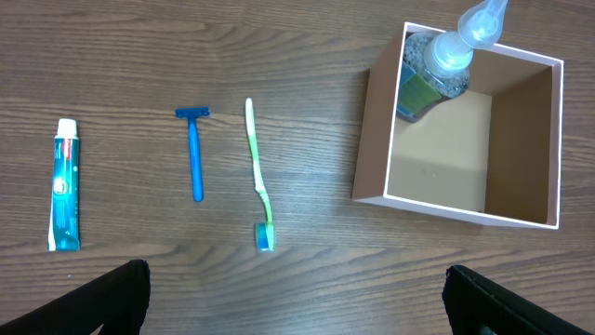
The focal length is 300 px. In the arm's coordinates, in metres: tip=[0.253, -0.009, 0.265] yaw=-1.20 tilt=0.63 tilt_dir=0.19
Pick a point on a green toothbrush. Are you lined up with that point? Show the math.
Green toothbrush: at (263, 228)
Where the gripper would land if lowered vertically: (267, 232)
Gap right in the picture: about -0.005 m
Gap up in the picture: about 0.005 m
Picture right, in the arm's axes = (cos(yaw), sin(yaw)) = (cos(-1.20), sin(-1.20)) = (0.362, -0.932)
Picture up, in the arm's axes = (-sin(yaw), cos(yaw)) = (0.932, 0.362)
Move = gap right * picture right + gap up * picture up = -0.005 * (0.362, -0.932) + 0.005 * (0.932, 0.362) = (0.003, 0.006) m
New position = tip + move = (0.253, -0.009) + (0.003, 0.006) = (0.256, -0.003) m
Distance to move = sqrt(0.003^2 + 0.006^2) = 0.007 m
Lined up (within 0.02 m)? 0.007 < 0.02, so yes
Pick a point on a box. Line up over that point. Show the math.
Box: at (463, 166)
Where the gripper would land if lowered vertically: (267, 232)
Gap right in the picture: about 0.264 m
Gap up in the picture: about 0.088 m
Picture right, in the arm's axes = (cos(yaw), sin(yaw)) = (cos(-1.20), sin(-1.20)) = (0.362, -0.932)
Picture up, in the arm's axes = (-sin(yaw), cos(yaw)) = (0.932, 0.362)
Move = gap right * picture right + gap up * picture up = 0.264 * (0.362, -0.932) + 0.088 * (0.932, 0.362) = (0.178, -0.214) m
New position = tip + move = (0.253, -0.009) + (0.178, -0.214) = (0.431, -0.223) m
Distance to move = sqrt(0.178^2 + (-0.214)^2) = 0.278 m
Lined up to begin with (within 0.02 m)? 0.278 >= 0.02, so no
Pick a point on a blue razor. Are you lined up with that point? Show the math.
Blue razor: at (189, 113)
Where the gripper would land if lowered vertically: (267, 232)
Gap right in the picture: about -0.099 m
Gap up in the picture: about 0.143 m
Picture right, in the arm's axes = (cos(yaw), sin(yaw)) = (cos(-1.20), sin(-1.20)) = (0.362, -0.932)
Picture up, in the arm's axes = (-sin(yaw), cos(yaw)) = (0.932, 0.362)
Move = gap right * picture right + gap up * picture up = -0.099 * (0.362, -0.932) + 0.143 * (0.932, 0.362) = (0.097, 0.144) m
New position = tip + move = (0.253, -0.009) + (0.097, 0.144) = (0.350, 0.135) m
Distance to move = sqrt(0.097^2 + 0.144^2) = 0.174 m
Lined up (within 0.02 m)? 0.174 >= 0.02, so no
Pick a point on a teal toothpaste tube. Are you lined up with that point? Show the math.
Teal toothpaste tube: at (62, 234)
Where the gripper would land if lowered vertically: (267, 232)
Gap right in the picture: about -0.225 m
Gap up in the picture: about -0.003 m
Picture right, in the arm's axes = (cos(yaw), sin(yaw)) = (cos(-1.20), sin(-1.20)) = (0.362, -0.932)
Picture up, in the arm's axes = (-sin(yaw), cos(yaw)) = (0.932, 0.362)
Move = gap right * picture right + gap up * picture up = -0.225 * (0.362, -0.932) + (-0.003) * (0.932, 0.362) = (-0.084, 0.209) m
New position = tip + move = (0.253, -0.009) + (-0.084, 0.209) = (0.169, 0.200) m
Distance to move = sqrt((-0.084)^2 + 0.209^2) = 0.225 m
Lined up (within 0.02 m)? 0.225 >= 0.02, so no
